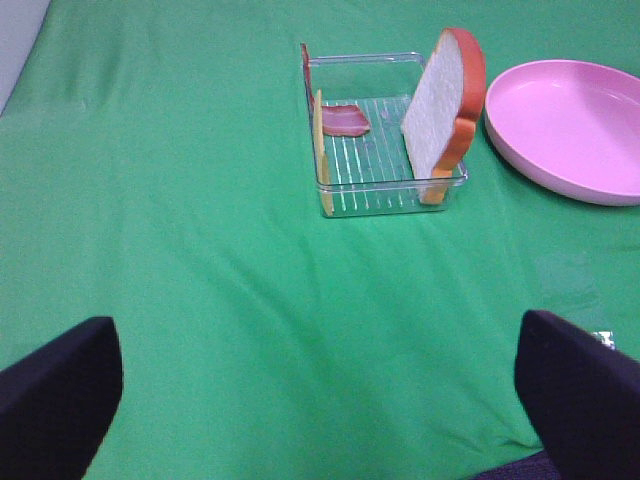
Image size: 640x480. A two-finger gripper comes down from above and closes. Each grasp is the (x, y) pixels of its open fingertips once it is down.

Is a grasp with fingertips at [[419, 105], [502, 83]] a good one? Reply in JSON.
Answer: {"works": true}

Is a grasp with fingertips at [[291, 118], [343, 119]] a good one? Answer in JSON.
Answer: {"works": true}

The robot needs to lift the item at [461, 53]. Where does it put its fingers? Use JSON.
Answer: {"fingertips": [[299, 107], [347, 126]]}

